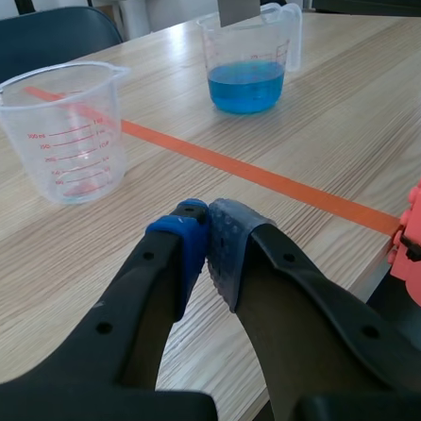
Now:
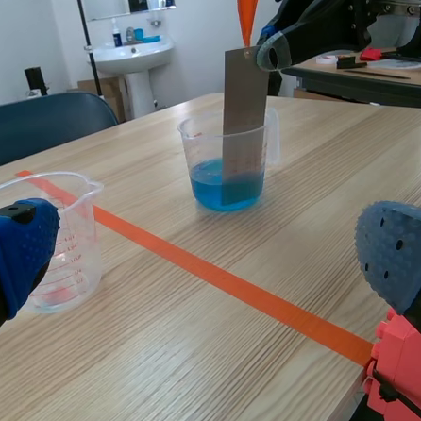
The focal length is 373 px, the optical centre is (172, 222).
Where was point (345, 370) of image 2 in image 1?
[372, 239]
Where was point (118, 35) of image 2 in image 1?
out of view
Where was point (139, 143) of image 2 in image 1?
[147, 58]
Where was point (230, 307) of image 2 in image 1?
[257, 193]
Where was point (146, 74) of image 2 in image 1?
[143, 0]
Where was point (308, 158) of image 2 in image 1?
[325, 66]
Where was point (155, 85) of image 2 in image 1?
[152, 13]
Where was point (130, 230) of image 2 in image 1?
[148, 134]
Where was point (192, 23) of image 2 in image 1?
out of view
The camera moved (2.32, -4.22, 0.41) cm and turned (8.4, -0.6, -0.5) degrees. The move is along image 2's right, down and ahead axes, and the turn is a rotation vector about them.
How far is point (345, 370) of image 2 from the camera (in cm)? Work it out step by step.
In image 1: (372, 239)
Lens distortion: small
Corrected for the turn = (372, 239) rotated by (-8.4, 0.6, 0.5) degrees = (380, 297)
Parallax in y = 297 - 370 = -73 px
Pixels from centre = 297 - 222 = 75 px
Depth = (focal length * move down - pixels from centre * move ahead) / parallax = (373 * (-4.22) - 75 * 0.41) / (-73) = (-1574.06 - 30.75) / (-73) = -1604.81 / (-73) = 22.0 cm
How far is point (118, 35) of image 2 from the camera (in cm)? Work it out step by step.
In image 1: out of view, so can't triangulate
Depth by eye ~ 242.0 cm
